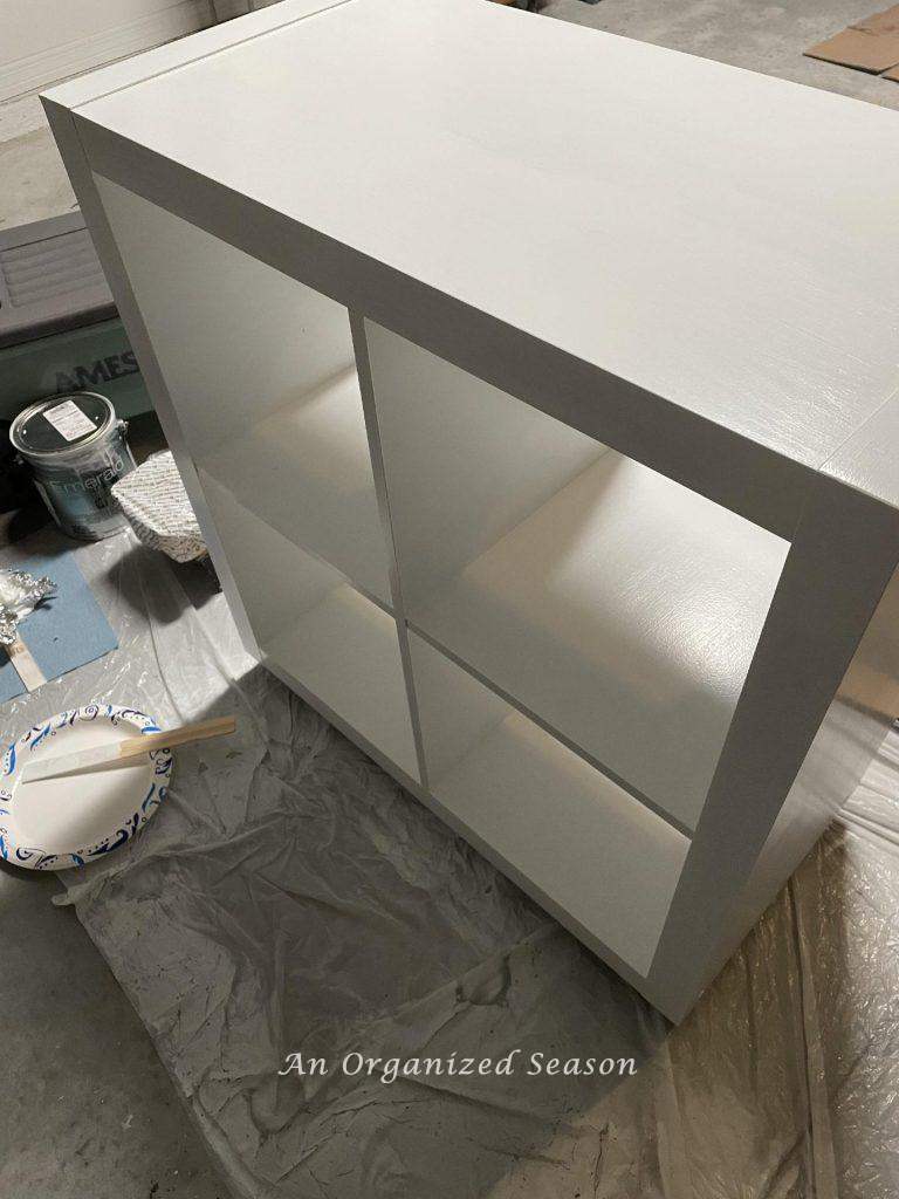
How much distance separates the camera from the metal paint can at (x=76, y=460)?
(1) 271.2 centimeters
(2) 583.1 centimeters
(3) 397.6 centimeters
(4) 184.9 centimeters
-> (4) 184.9 centimeters
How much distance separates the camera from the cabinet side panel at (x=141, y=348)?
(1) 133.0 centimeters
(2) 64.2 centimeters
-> (1) 133.0 centimeters
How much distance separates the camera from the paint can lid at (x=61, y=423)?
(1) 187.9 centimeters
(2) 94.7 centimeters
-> (1) 187.9 centimeters
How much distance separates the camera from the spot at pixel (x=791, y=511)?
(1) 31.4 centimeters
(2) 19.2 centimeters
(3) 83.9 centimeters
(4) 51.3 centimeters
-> (3) 83.9 centimeters
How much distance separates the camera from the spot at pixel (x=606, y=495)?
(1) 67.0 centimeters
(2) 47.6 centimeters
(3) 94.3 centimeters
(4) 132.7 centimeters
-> (4) 132.7 centimeters
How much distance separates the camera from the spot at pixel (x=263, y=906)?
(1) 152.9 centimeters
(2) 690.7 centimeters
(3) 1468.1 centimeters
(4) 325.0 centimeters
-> (1) 152.9 centimeters
